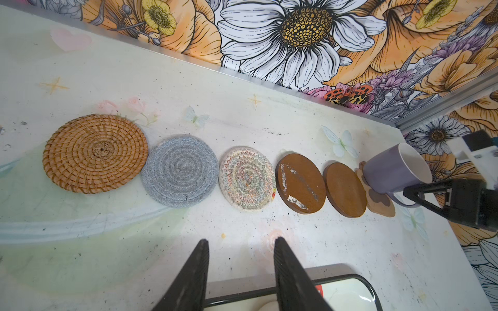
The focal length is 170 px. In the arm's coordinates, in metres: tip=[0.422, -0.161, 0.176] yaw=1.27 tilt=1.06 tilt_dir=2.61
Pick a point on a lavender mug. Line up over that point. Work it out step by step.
Lavender mug: pixel (390, 172)
Spot straight below the gripper: (193, 258)
Error right in the picture ~ 0.374 m
Error up in the picture ~ 0.144 m
Picture right, in the arm's axes = (cos(yaw), sin(yaw)) = (cos(1.27), sin(1.27)) = (0.296, 0.955)
Picture up, in the arm's axes = (-sin(yaw), cos(yaw)) = (-0.955, 0.296)
Move = error right * picture right + error up * picture up = 0.374 * (0.296, 0.955) + 0.144 * (-0.955, 0.296) = (-0.027, 0.400) m
New position = tip + move = (0.422, -0.161) + (-0.027, 0.400) = (0.395, 0.239) m
Length of the move = sqrt((-0.027)**2 + 0.400**2) = 0.401 m
Lined up already (within 0.02 m)? 0.401 >= 0.02, so no
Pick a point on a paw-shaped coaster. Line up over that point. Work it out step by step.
Paw-shaped coaster: pixel (381, 206)
Spot straight below the gripper: (193, 258)
Error right in the picture ~ 0.406 m
Error up in the picture ~ 0.097 m
Picture right, in the arm's axes = (cos(yaw), sin(yaw)) = (cos(1.27), sin(1.27)) = (0.296, 0.955)
Picture up, in the arm's axes = (-sin(yaw), cos(yaw)) = (-0.955, 0.296)
Move = error right * picture right + error up * picture up = 0.406 * (0.296, 0.955) + 0.097 * (-0.955, 0.296) = (0.028, 0.416) m
New position = tip + move = (0.422, -0.161) + (0.028, 0.416) = (0.450, 0.255) m
Length of the move = sqrt(0.028**2 + 0.416**2) = 0.417 m
Lined up already (within 0.02 m)? 0.417 >= 0.02, so no
